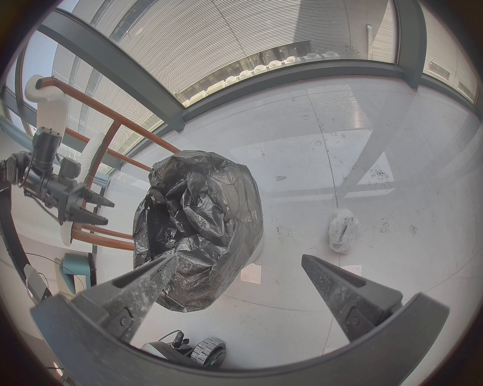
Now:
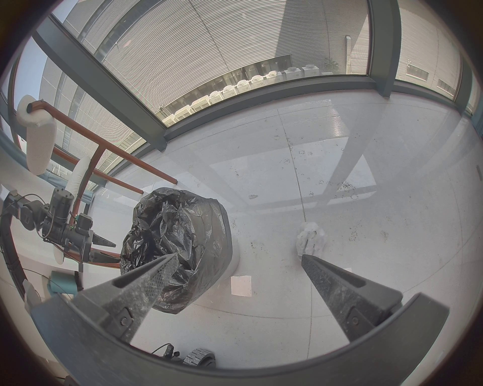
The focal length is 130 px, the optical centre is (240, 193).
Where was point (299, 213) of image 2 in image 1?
[331, 199]
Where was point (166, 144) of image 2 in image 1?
[184, 124]
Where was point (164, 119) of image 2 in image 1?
[180, 101]
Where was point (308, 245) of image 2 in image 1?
[345, 232]
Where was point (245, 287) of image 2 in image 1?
[267, 275]
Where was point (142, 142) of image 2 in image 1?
[159, 123]
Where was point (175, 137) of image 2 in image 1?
[193, 117]
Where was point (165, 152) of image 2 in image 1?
[183, 133]
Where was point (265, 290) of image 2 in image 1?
[288, 280]
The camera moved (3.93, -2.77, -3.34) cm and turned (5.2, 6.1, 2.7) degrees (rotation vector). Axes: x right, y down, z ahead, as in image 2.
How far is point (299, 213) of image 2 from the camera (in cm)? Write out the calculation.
In image 1: (331, 199)
Lens distortion: too large to triangulate
Depth by eye ≈ 37.6 cm
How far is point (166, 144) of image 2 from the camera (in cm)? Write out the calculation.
In image 1: (184, 124)
Lens distortion: too large to triangulate
Depth by eye ≈ 83.7 cm
